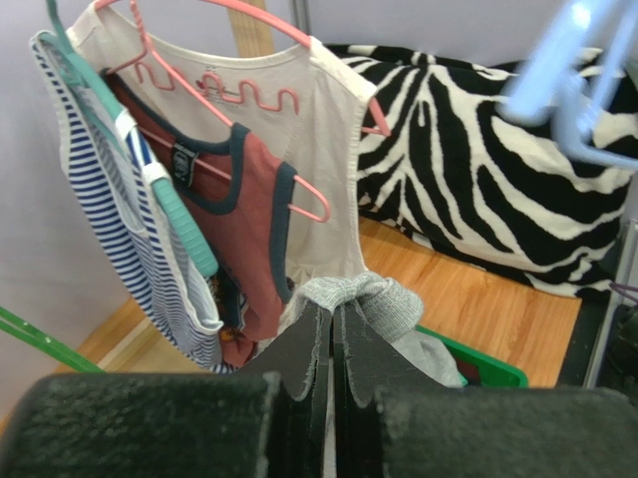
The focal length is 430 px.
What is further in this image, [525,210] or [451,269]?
[451,269]

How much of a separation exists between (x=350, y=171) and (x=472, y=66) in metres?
0.42

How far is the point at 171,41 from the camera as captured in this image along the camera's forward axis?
0.69m

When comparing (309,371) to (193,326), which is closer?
(309,371)

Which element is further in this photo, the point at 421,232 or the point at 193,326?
the point at 421,232

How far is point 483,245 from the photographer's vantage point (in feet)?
2.38

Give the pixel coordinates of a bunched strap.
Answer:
(373, 295)

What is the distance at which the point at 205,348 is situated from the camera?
521mm

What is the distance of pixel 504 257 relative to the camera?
28.35 inches

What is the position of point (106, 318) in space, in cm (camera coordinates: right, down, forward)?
(-38.1, 14.3, 78.1)

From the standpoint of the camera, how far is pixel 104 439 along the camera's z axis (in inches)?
1.22

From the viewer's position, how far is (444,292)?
74.5cm

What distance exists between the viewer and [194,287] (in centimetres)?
40.0

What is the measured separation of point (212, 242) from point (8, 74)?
1.027 ft

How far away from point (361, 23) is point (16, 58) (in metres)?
0.59

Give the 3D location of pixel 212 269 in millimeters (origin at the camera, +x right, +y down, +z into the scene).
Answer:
(-81, 24, 332)

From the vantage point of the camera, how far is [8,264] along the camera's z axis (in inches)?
23.84

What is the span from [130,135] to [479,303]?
1.998ft
